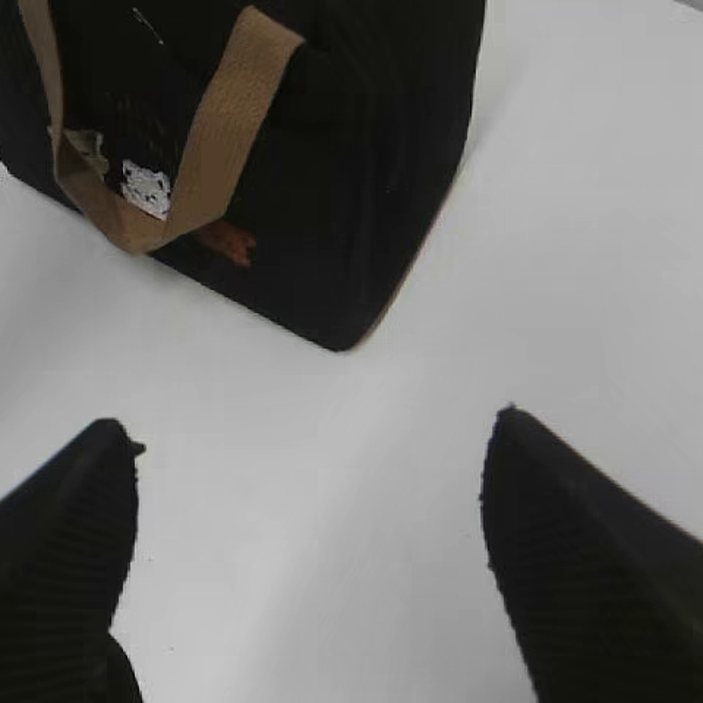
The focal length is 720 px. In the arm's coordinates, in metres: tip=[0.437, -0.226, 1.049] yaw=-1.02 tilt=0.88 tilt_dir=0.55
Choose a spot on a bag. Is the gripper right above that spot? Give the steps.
Bag: pixel (243, 148)
Spot straight below the gripper: (305, 609)
Error right in the picture ≈ -0.025 m
Error up in the picture ≈ 0.171 m
Picture right, in the arm's axes = (cos(yaw), sin(yaw)) = (cos(-1.02), sin(-1.02)) = (0.523, -0.852)
Picture up, in the arm's axes = (-sin(yaw), cos(yaw)) = (0.852, 0.523)
Move = error right × picture right + error up × picture up = -0.025 × (0.523, -0.852) + 0.171 × (0.852, 0.523) = (0.133, 0.111) m
Goal = tip + move = (0.437, -0.226) + (0.133, 0.111) = (0.570, -0.115) m
Length of the move = √(0.133² + 0.111²) = 0.173 m
Lined up (within 0.02 m)? 0.173 ≥ 0.02, so no
